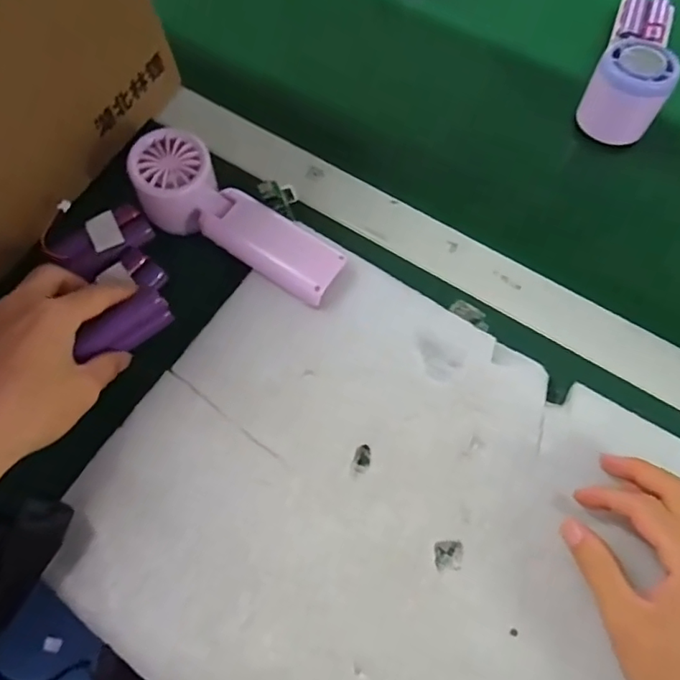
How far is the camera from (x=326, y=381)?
351mm

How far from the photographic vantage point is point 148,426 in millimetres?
338

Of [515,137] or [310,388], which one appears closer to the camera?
[310,388]

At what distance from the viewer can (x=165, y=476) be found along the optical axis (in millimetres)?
327

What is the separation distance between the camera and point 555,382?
35.0cm

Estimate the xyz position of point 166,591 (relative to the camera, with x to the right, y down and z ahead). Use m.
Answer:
(-0.099, 0.145, 0.305)

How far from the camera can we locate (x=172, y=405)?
34.2cm

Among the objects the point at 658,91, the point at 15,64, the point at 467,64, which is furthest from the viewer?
the point at 467,64

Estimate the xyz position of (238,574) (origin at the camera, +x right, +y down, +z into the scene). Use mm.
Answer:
(-59, 136, 308)

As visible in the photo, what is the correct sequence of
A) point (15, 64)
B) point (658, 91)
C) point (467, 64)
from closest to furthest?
1. point (15, 64)
2. point (658, 91)
3. point (467, 64)

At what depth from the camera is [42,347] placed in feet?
0.940

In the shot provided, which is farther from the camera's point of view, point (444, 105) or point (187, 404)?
point (444, 105)

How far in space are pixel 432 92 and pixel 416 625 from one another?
0.539 m

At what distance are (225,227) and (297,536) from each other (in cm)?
20.9

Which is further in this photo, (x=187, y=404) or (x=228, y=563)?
(x=187, y=404)

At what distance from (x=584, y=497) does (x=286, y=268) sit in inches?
9.13

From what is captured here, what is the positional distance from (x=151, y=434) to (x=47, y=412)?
64 millimetres

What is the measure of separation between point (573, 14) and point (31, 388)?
0.614 m

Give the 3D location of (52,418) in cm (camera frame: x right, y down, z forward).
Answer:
(-15.8, 4.3, 29.2)

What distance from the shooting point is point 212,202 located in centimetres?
37.0

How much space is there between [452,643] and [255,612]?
0.111 m

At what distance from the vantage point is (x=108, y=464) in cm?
33.2

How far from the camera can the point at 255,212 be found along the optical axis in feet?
1.214
